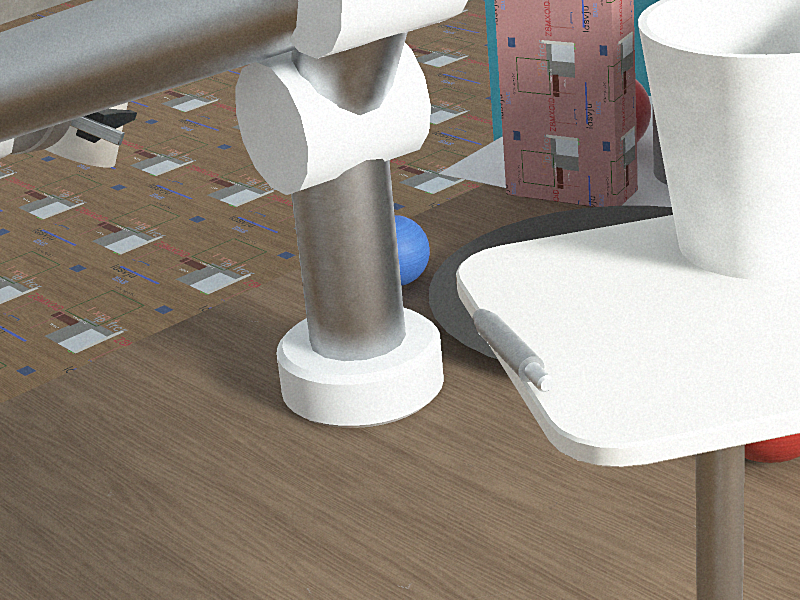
Prompt: What's the camera depth reading for the plug at (512, 349)? I need it in inches. Number only.
Response: 19.5

Prompt: Please report the distance between the lens and the surface at (299, 120). I need it in inches. Number only.
Response: 33.1

Prompt: Which of these is closer to the viewer: the surface at (222, 136) or the surface at (345, 245)?
Response: surface at (345, 245)

Prompt: how far away is the surface at (335, 13) from the camera in this shot
I need it in inches. Number only.
Response: 30.6

Prompt: Compute the depth of the surface at (401, 200) in camera coordinates. I need it in inches. Number only.
Response: 127.4

Prompt: How far apart are the surface at (401, 200) and the plug at (512, 349) in real space, point to point? I need it in inches. Number only.
Response: 108.3

